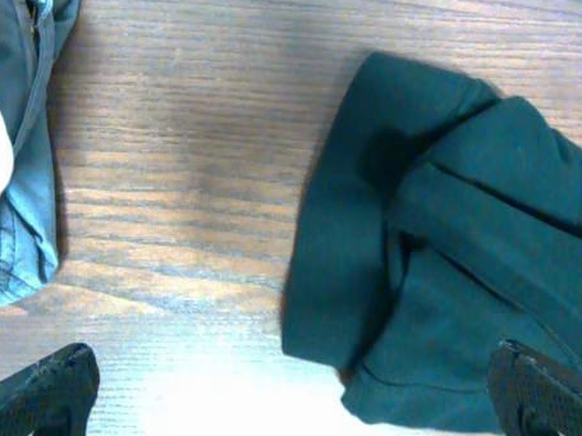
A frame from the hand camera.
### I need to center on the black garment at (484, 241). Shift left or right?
right

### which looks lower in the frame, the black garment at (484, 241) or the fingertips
the fingertips

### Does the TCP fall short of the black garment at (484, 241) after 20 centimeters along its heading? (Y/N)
N

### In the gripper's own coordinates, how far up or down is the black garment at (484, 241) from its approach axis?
down by 4.0 centimeters

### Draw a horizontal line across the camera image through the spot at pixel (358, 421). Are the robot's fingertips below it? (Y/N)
N

